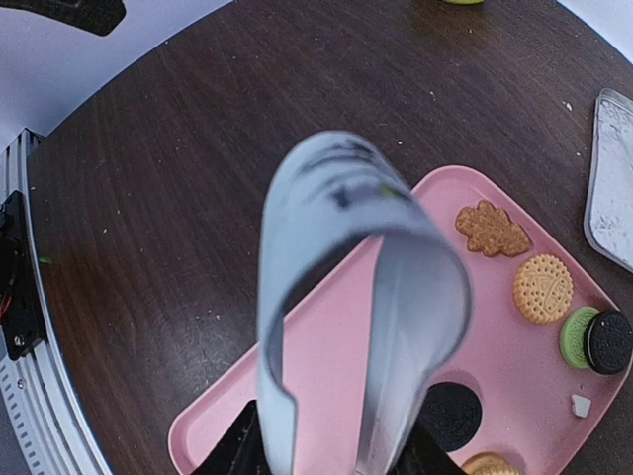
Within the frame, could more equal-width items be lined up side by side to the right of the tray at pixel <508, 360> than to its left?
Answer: No.
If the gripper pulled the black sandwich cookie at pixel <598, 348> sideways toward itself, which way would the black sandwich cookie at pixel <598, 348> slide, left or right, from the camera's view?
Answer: Left.
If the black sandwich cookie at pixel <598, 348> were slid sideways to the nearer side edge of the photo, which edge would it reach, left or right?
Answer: Right.
